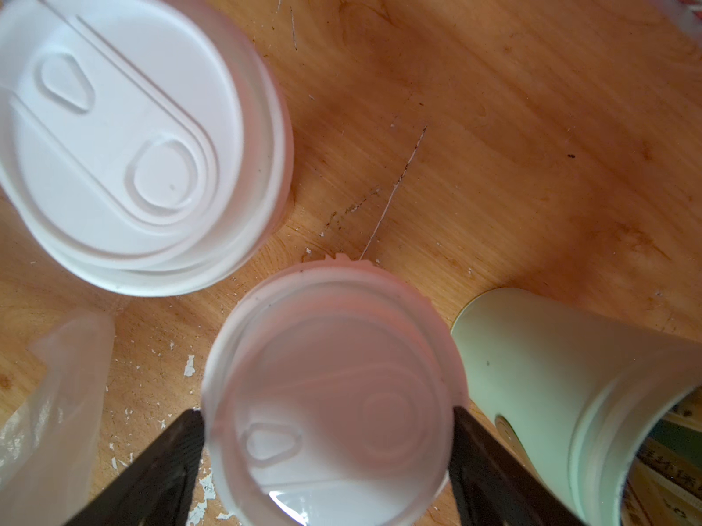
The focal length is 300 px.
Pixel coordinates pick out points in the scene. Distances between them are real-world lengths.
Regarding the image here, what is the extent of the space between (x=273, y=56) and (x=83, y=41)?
0.672ft

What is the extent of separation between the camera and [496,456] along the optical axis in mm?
77

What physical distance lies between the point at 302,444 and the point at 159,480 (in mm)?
37

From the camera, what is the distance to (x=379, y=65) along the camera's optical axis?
254 millimetres

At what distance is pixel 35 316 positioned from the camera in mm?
246

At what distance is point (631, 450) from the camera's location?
127mm

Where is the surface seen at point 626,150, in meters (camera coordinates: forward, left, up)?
(0.280, -0.240, 0.093)

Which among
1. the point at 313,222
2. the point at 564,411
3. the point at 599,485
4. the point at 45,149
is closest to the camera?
the point at 45,149

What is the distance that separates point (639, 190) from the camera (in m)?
0.285

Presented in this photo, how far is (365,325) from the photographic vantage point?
0.087 metres

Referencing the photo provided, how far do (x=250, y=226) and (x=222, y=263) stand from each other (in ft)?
0.050

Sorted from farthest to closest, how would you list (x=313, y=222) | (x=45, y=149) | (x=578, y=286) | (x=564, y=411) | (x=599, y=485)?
(x=578, y=286)
(x=313, y=222)
(x=564, y=411)
(x=599, y=485)
(x=45, y=149)

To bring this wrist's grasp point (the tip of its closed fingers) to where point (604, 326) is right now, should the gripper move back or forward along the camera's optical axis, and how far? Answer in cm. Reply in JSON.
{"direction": "forward", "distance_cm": 8.2}

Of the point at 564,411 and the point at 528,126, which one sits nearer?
the point at 564,411

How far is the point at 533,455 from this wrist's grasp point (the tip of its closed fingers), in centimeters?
14.3

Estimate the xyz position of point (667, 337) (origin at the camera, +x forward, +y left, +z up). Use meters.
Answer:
(0.157, -0.150, -0.033)

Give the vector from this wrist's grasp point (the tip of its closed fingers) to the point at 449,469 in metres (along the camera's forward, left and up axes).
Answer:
(0.003, -0.039, -0.013)

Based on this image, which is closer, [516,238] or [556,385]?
[556,385]

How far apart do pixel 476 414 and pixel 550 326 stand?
0.364 feet

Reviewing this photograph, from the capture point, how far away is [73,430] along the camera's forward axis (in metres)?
0.258

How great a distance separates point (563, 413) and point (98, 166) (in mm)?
213

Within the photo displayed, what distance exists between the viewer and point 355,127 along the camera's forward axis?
257mm

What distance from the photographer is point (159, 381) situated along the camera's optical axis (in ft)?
0.857

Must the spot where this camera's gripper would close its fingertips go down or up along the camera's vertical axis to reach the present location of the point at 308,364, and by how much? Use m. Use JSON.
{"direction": "up", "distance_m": 0.021}

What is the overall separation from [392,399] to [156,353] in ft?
0.853

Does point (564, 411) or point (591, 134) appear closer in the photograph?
point (564, 411)

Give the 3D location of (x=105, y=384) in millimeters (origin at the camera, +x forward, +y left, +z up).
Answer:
(257, 231, -106)
